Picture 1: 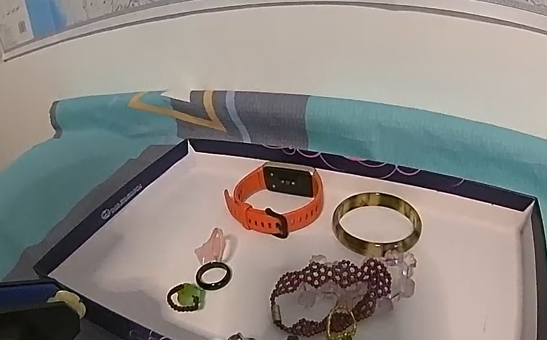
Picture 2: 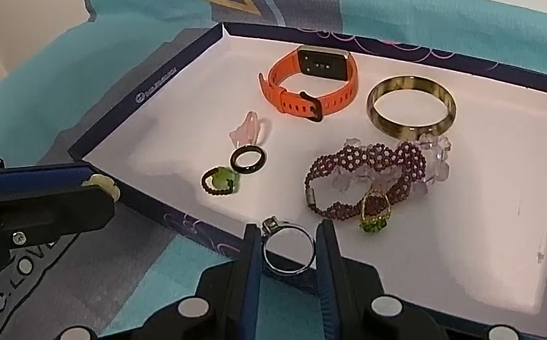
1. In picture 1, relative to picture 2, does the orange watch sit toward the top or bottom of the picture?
bottom
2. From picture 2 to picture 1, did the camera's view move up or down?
up
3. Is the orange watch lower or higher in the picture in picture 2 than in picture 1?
higher
